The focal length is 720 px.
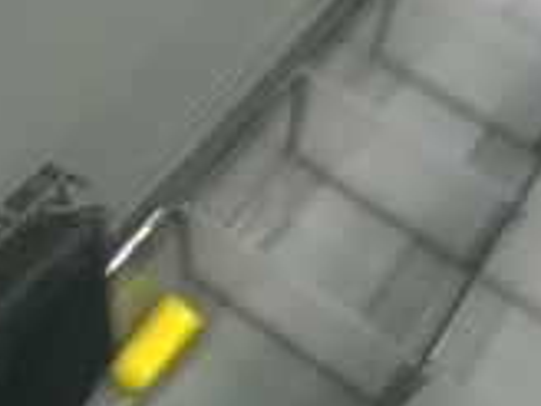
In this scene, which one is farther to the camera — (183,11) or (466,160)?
(183,11)

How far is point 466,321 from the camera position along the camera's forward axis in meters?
0.19

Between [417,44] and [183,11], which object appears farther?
[183,11]

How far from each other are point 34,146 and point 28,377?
0.15 metres

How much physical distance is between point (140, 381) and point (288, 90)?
0.08 metres

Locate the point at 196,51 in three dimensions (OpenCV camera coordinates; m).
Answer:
(-0.023, -0.048, 0.230)

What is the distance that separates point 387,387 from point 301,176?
0.232 ft

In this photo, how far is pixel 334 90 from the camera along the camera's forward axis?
0.583 feet

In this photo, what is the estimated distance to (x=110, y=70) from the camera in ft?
0.74

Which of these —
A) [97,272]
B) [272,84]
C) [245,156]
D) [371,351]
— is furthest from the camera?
[245,156]

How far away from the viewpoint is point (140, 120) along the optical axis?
216 millimetres

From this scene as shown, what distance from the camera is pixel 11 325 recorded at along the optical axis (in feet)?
0.23

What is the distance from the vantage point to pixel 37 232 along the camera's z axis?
92mm

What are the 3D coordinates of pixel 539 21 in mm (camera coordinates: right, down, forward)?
(91, -61, 235)

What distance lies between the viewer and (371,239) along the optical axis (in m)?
0.20

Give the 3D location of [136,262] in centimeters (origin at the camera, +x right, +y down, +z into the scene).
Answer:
(-3.0, 1.4, 16.7)

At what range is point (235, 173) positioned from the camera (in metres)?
0.21

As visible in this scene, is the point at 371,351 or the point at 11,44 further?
the point at 11,44

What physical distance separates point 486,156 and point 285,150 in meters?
0.06

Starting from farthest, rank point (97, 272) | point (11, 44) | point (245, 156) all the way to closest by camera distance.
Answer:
1. point (11, 44)
2. point (245, 156)
3. point (97, 272)

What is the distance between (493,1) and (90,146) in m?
0.14

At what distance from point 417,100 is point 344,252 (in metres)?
0.06

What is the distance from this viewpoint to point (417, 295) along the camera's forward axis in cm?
19.6
